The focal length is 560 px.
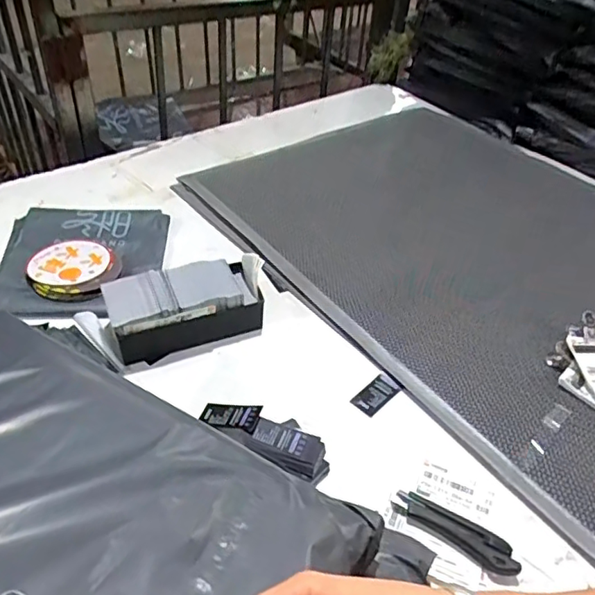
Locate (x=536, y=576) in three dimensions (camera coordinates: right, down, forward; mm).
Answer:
(259, 303, 604)

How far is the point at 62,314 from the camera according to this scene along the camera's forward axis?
847 millimetres

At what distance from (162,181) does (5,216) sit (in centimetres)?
30.0

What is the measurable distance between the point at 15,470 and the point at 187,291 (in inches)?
16.72

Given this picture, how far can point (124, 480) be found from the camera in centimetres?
43.0

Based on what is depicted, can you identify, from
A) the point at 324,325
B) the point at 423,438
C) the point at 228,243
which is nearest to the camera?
the point at 423,438

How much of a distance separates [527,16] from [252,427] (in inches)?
44.84

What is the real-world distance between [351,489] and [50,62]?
104.3cm

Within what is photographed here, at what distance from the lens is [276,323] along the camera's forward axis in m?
0.868

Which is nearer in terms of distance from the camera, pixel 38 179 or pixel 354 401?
pixel 354 401

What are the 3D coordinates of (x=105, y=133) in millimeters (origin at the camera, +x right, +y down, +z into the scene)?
(-724, -619, 2102)

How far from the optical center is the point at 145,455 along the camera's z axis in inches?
18.05

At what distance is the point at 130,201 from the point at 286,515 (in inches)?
32.52

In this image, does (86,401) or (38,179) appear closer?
(86,401)

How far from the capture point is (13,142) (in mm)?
1931

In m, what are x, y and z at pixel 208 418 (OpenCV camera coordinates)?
(-0.118, 0.160, 0.738)

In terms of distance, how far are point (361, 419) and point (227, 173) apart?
65.6 cm

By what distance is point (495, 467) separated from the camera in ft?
2.297

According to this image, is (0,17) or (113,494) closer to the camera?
(113,494)

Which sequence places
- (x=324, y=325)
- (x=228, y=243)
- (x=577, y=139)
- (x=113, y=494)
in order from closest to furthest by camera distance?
1. (x=113, y=494)
2. (x=324, y=325)
3. (x=228, y=243)
4. (x=577, y=139)

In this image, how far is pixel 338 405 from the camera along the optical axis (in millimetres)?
769

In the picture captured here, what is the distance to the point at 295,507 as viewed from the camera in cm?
45.6

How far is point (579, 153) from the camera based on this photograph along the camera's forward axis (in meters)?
1.308
